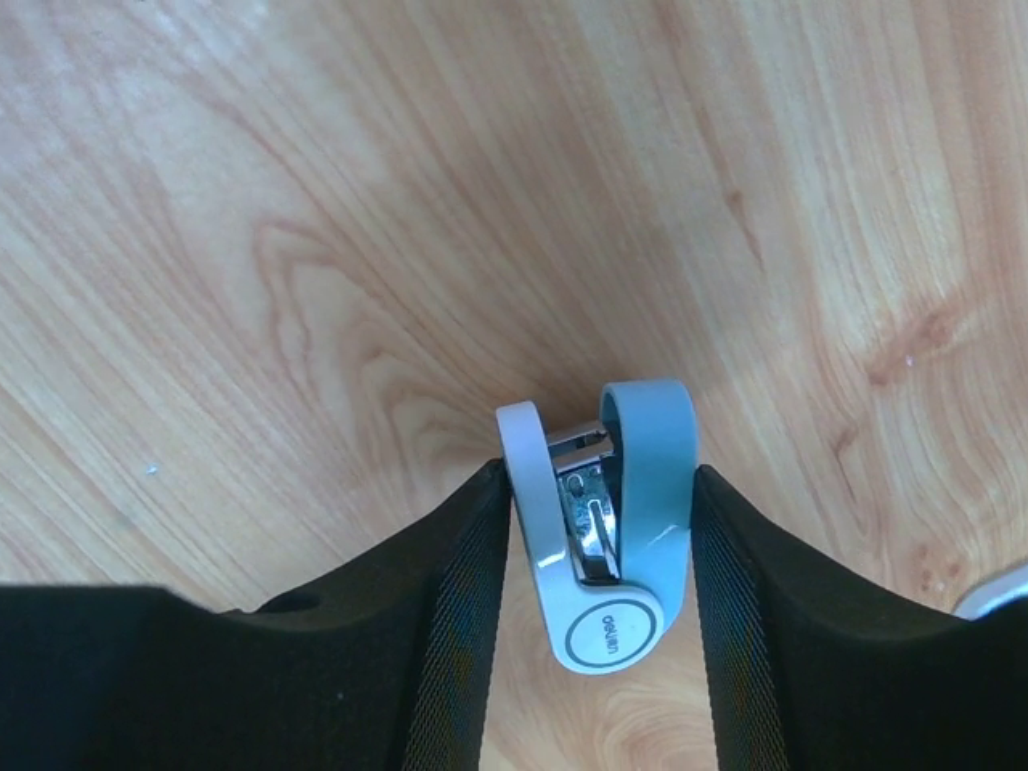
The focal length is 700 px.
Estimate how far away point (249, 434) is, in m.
0.140
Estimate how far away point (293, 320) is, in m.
0.133
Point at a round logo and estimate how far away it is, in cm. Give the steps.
Position in the image: (611, 633)
Edge pixels: (569, 654), (651, 613)
Apparent size = √((651 − 569)² + (654 − 613)²) = 92 px
True size ≈ 2.0 cm
Depth = focal length × true size / apparent size = 700 × 2.0 / 92 = 15.2 cm
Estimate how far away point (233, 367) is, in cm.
13.3
